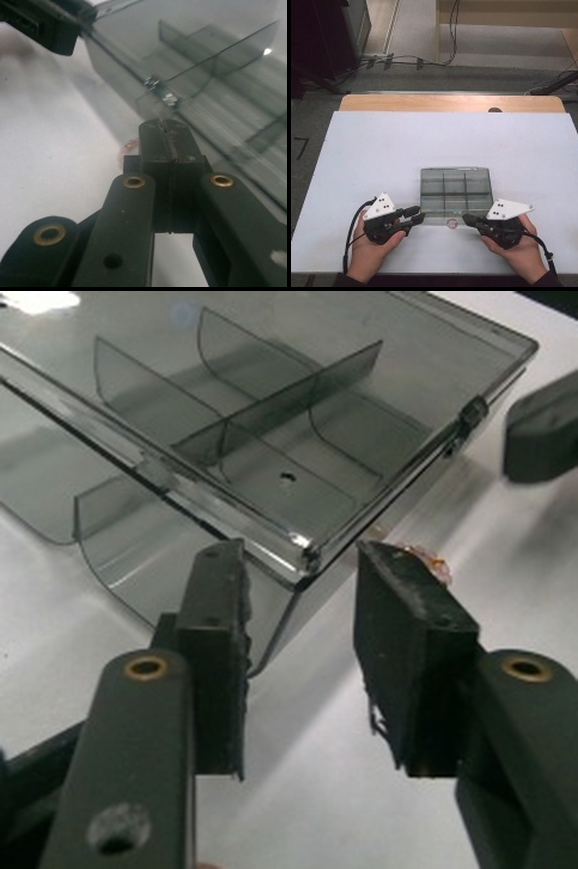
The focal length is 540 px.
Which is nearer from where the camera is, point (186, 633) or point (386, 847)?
point (186, 633)

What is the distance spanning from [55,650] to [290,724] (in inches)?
2.45

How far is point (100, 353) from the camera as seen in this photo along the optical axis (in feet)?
0.60

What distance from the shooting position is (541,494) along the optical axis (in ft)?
0.83

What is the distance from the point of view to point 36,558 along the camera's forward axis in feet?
0.48

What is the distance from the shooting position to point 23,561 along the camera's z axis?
0.477 feet

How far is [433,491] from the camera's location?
22.9 centimetres

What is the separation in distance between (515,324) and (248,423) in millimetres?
330

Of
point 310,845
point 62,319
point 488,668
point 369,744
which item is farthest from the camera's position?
point 62,319

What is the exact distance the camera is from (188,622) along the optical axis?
0.241 feet

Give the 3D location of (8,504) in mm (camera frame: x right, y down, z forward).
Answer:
(-83, -22, 153)

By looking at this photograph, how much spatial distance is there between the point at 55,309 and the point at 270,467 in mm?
88

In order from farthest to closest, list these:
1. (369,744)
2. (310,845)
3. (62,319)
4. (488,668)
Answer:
(62,319)
(369,744)
(310,845)
(488,668)

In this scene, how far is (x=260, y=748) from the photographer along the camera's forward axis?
13.1cm

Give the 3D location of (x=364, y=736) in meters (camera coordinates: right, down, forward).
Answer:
(0.019, 0.041, 0.142)

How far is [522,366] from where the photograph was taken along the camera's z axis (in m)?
0.22

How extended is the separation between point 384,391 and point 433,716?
0.709 ft

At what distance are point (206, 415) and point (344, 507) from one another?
0.195 feet

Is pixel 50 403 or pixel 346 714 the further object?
pixel 346 714

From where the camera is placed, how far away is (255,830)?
0.12 meters

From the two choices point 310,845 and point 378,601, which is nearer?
point 378,601

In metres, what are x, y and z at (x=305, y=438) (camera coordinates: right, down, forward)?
(0.006, -0.058, 0.220)

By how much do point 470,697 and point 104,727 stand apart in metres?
0.05
